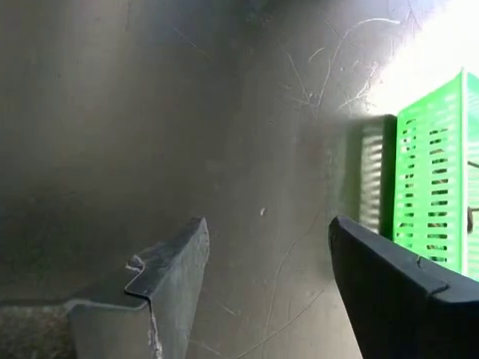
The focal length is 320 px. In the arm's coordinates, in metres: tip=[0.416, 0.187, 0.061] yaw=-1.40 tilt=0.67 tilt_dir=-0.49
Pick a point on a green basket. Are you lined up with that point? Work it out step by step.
Green basket: pixel (465, 125)
Spot straight below the gripper: (210, 233)
Gap right in the picture ≈ 0.143 m
Gap up in the picture ≈ 0.065 m
Picture right, in the arm's axes = (cos(yaw), sin(yaw)) = (cos(-1.40), sin(-1.40)) = (0.170, -0.985)
Picture up, in the arm's axes = (-sin(yaw), cos(yaw)) = (0.985, 0.170)
Move = gap right · picture right + gap up · picture up = 0.143 · (0.170, -0.985) + 0.065 · (0.985, 0.170) = (0.088, -0.130) m
Goal = tip + move = (0.416, 0.187) + (0.088, -0.130) = (0.504, 0.057) m
Length of the move = √(0.088² + (-0.130)²) = 0.157 m
Lined up (within 0.02 m)? 0.157 ≥ 0.02, so no
